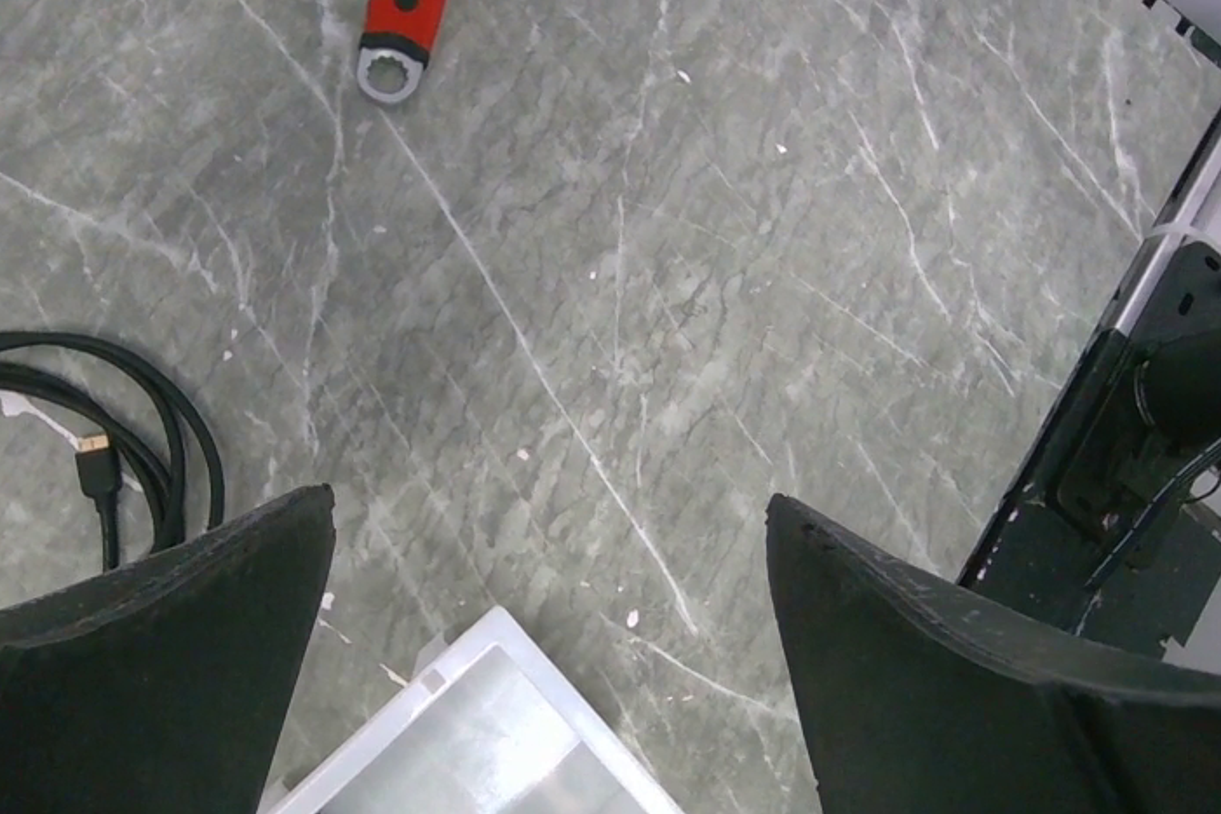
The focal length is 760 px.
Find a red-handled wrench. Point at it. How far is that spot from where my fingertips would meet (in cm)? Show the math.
Where the fingertips would meet: at (547, 506), depth ≈ 14.9 cm
Red-handled wrench: at (408, 42), depth ≈ 37.5 cm
Ahead = object depth - fingertip depth = 37.5 - 14.9 = 22.6 cm
Right of the fingertips ≈ -7.9 cm
Down from the fingertips ≈ -20.5 cm
Distance = √(ahead² + right² + down²) = √(22.6² + (-7.9)² + (-20.5)²) = 31.5 cm
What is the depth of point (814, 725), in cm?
11.9
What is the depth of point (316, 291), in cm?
36.0
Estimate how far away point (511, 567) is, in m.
0.357
